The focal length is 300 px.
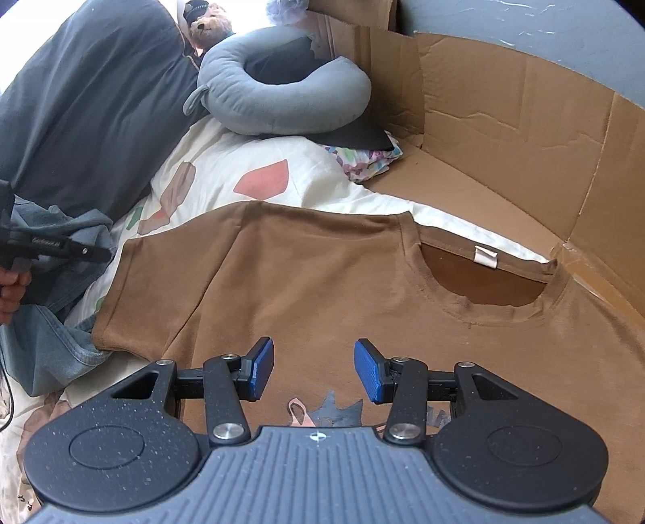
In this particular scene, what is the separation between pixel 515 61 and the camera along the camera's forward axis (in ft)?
0.781

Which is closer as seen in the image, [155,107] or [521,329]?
[521,329]

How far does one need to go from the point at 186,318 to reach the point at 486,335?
0.303m

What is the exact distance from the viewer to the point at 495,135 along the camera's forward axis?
339 millimetres

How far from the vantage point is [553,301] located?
23.3 centimetres

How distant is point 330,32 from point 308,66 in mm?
101

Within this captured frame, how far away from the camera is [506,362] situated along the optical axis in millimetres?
215

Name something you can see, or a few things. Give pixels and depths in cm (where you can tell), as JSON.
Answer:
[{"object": "grey neck pillow", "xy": [281, 96], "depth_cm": 37.0}, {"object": "cardboard wall", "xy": [503, 133], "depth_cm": 32.5}, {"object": "dark grey pillow", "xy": [93, 100], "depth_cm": 33.9}, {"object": "floral folded cloth", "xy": [371, 159], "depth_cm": 43.6}, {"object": "white patterned bedsheet", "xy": [226, 169], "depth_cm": 39.7}, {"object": "teddy bear", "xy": [210, 24]}]

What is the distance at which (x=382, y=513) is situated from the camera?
0.035 metres

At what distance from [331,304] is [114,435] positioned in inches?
9.71

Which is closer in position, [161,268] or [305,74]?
[161,268]

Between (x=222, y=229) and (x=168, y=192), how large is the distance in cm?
17.9

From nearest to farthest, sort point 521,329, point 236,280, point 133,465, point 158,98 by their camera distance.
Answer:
point 133,465, point 521,329, point 236,280, point 158,98

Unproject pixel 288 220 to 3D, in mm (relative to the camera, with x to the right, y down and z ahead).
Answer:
(-37, -63, 356)

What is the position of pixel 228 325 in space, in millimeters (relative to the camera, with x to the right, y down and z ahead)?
(-90, 53, 287)

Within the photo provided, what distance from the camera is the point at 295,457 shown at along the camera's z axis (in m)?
0.049

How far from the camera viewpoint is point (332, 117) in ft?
1.320

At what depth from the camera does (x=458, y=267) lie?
0.285 meters
